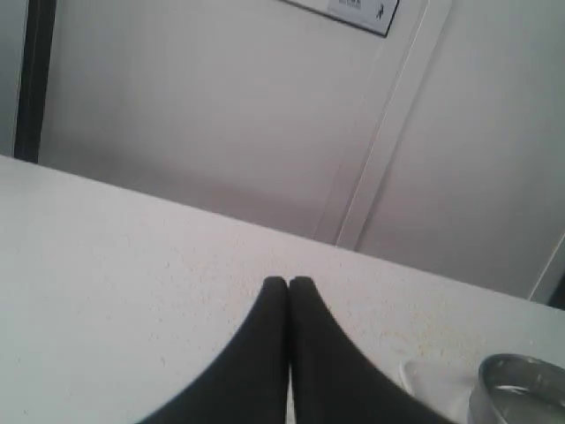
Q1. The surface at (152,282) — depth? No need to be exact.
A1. In camera coordinates, the surface at (152,282) has a depth of 0.51 m.

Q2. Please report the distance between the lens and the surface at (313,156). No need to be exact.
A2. The surface at (313,156) sits 1.15 m from the camera.

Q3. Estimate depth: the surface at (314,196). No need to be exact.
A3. The depth of the surface at (314,196) is 1.19 m.

